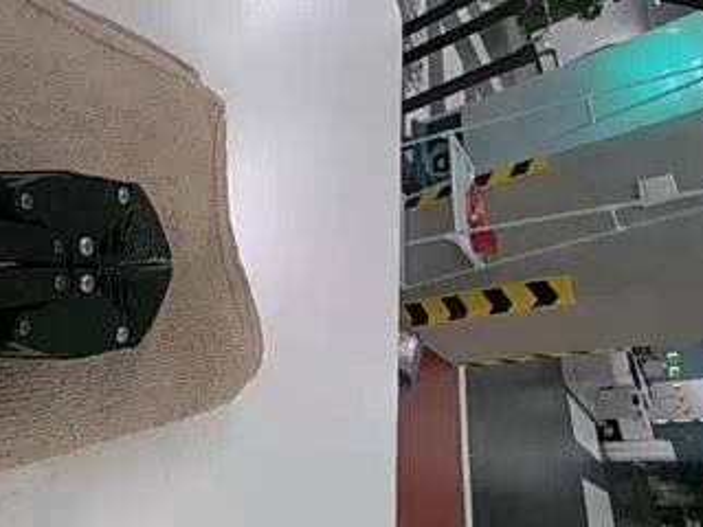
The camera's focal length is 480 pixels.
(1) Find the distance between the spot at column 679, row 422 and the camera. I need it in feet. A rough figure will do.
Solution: roughly 39 ft
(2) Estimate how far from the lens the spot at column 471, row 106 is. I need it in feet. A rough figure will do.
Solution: roughly 8 ft
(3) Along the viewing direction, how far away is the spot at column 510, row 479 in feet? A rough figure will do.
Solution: roughly 11 ft
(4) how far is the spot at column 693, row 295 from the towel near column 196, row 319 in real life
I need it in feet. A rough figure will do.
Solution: roughly 7 ft
